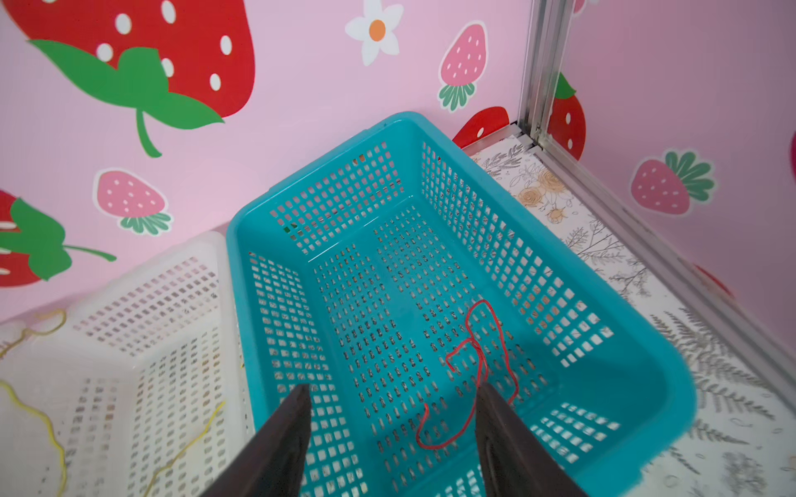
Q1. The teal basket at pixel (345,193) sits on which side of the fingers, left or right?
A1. left

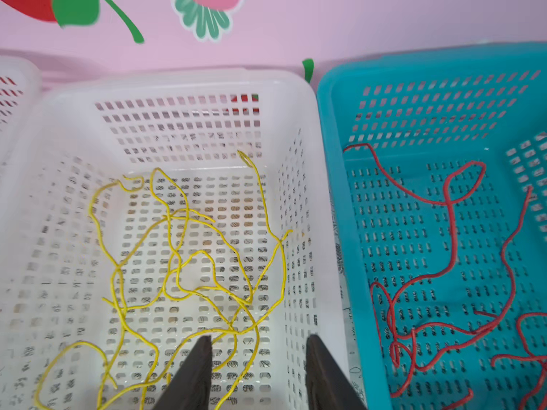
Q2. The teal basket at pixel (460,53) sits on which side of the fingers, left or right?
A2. right

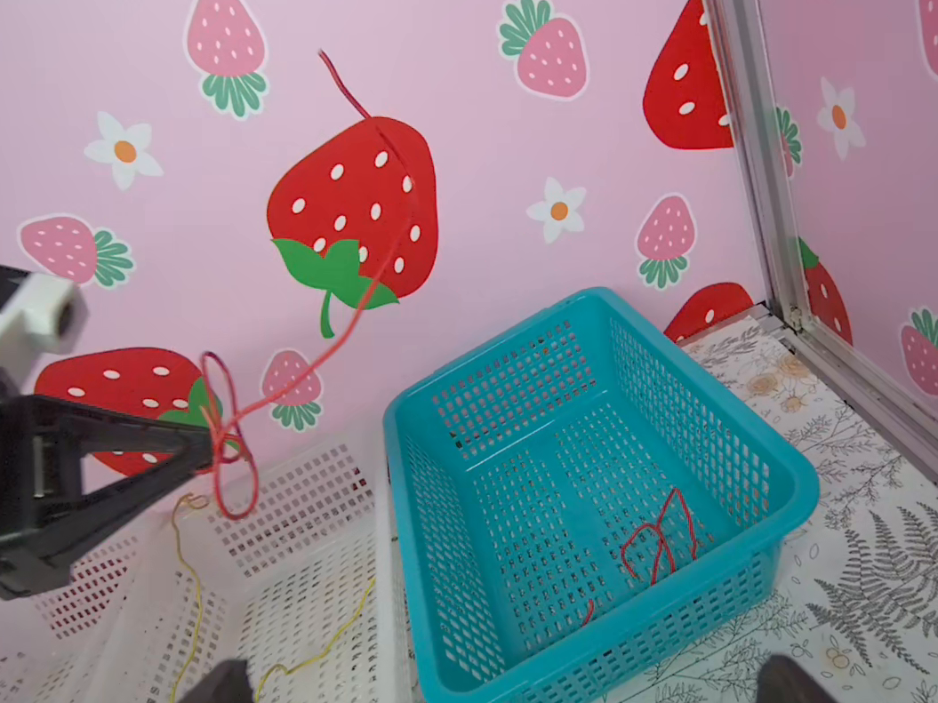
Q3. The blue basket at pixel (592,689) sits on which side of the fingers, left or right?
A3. right

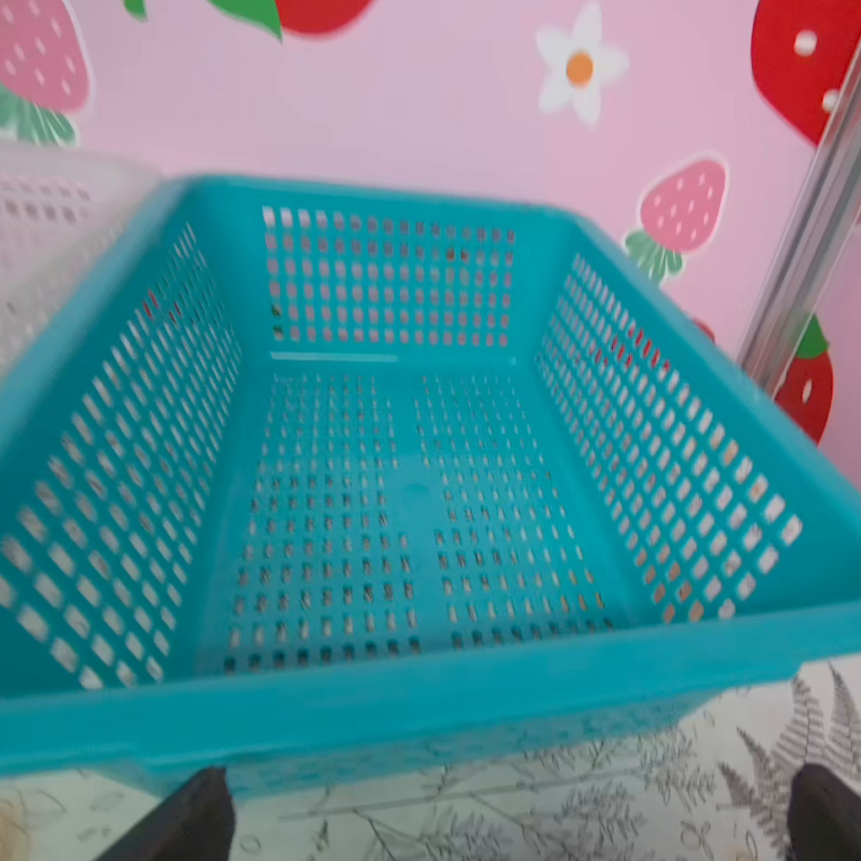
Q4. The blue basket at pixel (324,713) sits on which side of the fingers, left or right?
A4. left

